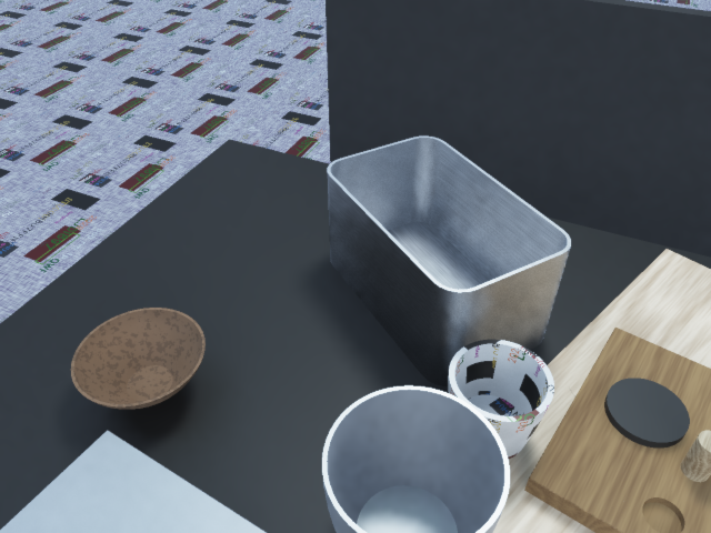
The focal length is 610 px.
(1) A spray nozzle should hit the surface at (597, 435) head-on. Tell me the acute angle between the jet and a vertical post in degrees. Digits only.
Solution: 0
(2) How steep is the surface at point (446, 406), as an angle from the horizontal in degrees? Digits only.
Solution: 89
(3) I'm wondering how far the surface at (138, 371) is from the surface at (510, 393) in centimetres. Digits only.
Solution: 27
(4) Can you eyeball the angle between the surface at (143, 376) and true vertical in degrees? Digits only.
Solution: 90
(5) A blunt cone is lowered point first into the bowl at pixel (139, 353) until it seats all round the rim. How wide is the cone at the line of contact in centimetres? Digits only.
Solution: 8
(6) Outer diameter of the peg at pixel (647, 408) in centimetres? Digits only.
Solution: 5
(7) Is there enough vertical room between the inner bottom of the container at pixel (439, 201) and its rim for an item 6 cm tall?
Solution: yes
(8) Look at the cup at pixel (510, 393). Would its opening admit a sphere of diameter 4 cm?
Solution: yes
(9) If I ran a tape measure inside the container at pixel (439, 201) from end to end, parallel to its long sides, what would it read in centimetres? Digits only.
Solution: 18
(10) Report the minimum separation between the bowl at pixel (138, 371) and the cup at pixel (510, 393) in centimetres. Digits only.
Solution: 17
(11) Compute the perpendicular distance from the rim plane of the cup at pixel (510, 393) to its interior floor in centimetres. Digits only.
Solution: 5
